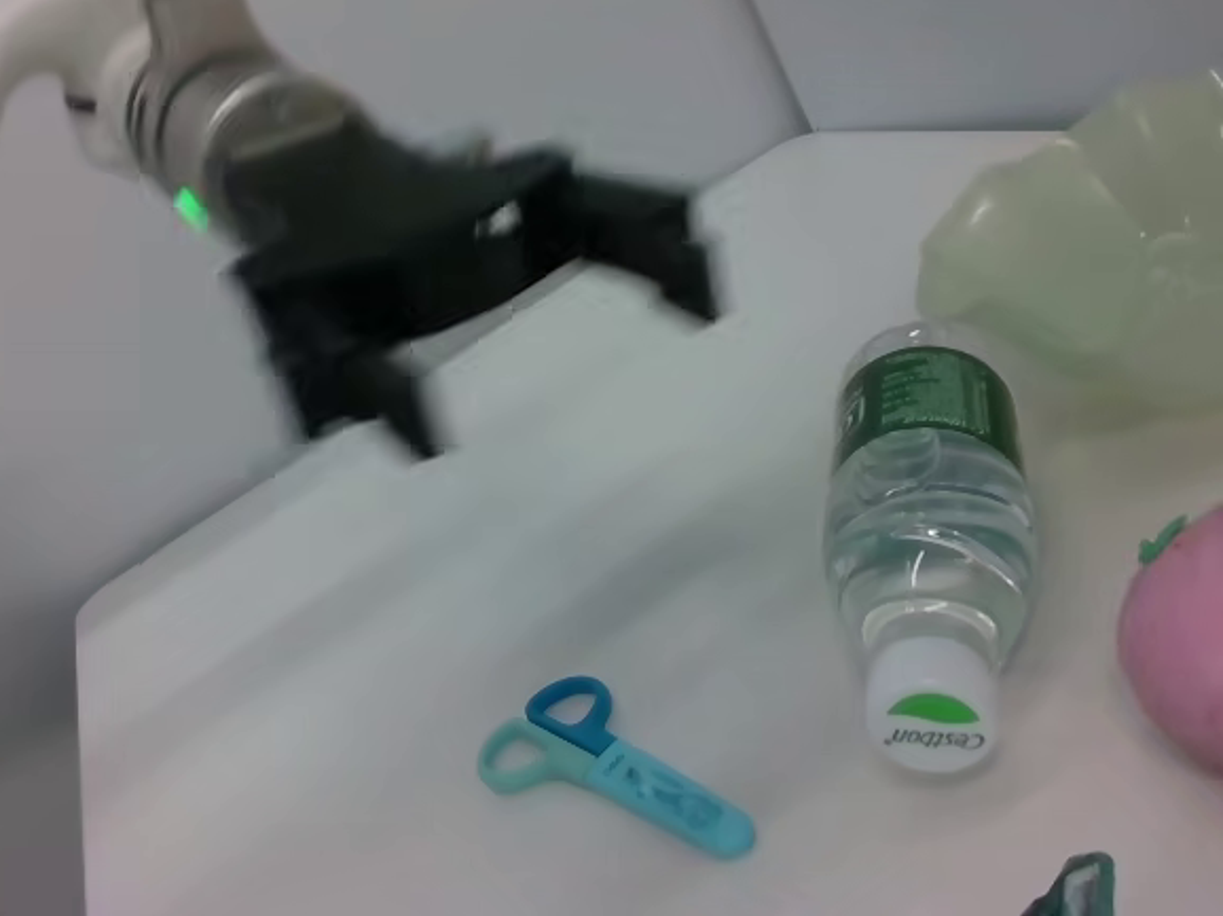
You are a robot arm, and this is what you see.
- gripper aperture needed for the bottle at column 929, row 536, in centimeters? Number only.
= 5.7
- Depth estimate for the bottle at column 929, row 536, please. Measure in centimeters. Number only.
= 34.7
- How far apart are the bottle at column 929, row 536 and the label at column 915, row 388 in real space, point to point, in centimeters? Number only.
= 7.1
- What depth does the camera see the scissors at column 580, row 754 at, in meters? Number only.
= 0.415
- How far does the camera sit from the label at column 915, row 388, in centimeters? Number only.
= 40.3
